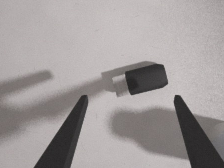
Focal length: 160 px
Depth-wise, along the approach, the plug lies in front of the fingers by 3.3 cm.
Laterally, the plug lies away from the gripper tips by 0.9 cm to the right.
